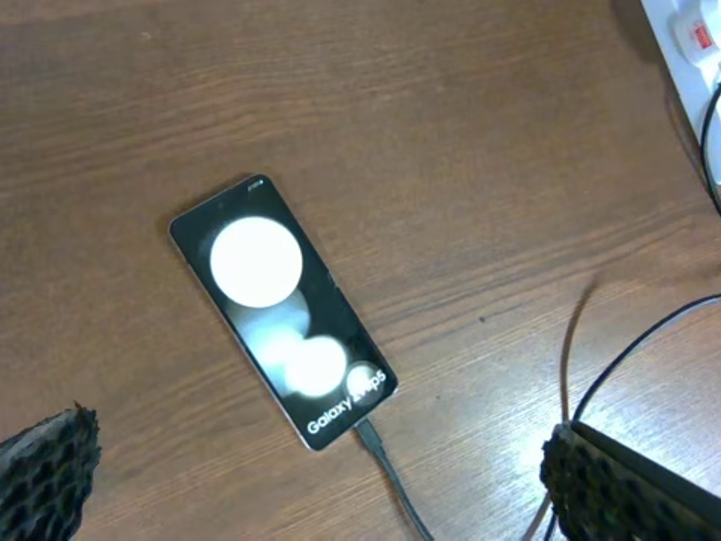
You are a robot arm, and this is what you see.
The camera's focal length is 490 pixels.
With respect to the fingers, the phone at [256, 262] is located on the left.
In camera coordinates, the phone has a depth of 30.4 cm.
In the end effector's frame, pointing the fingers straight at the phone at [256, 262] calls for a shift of 4.6 cm left and 5.7 cm down.
